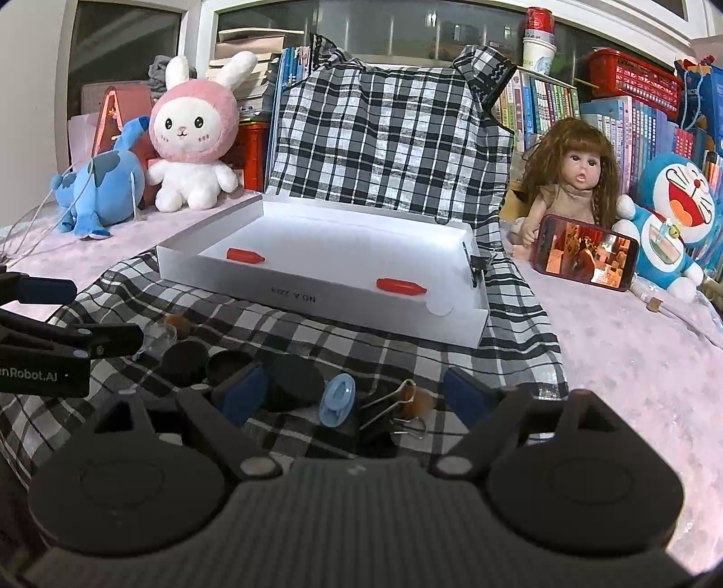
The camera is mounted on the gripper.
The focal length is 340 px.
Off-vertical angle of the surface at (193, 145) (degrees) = 24
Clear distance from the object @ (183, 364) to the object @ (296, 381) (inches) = 2
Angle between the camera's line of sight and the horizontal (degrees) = 29
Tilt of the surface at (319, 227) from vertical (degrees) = 86
